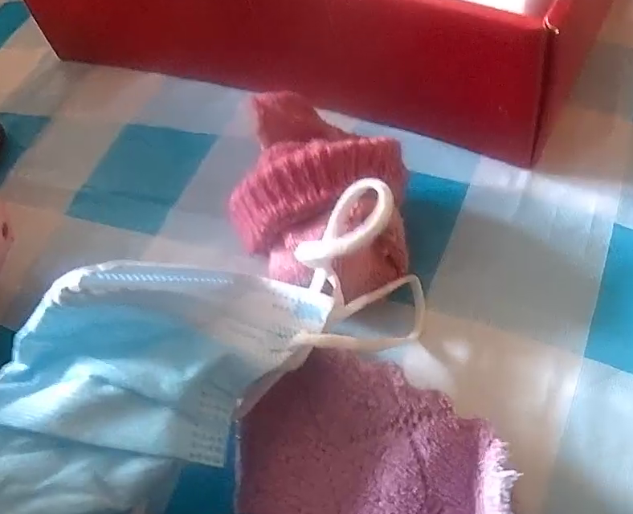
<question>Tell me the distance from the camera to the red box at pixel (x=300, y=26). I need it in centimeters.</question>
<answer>21.5</answer>
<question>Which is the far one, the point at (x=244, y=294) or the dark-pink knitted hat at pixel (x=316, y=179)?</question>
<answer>dark-pink knitted hat at pixel (x=316, y=179)</answer>
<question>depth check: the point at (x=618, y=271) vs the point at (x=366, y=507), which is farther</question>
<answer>point at (x=618, y=271)</answer>
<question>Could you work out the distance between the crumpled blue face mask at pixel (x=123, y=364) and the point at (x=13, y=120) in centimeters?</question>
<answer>22.8</answer>
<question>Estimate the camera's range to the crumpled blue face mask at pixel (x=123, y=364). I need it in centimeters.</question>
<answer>14.1</answer>
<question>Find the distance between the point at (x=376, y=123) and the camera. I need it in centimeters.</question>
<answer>24.2</answer>
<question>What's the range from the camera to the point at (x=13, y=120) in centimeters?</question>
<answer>30.1</answer>
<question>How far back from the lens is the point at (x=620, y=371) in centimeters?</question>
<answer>16.9</answer>
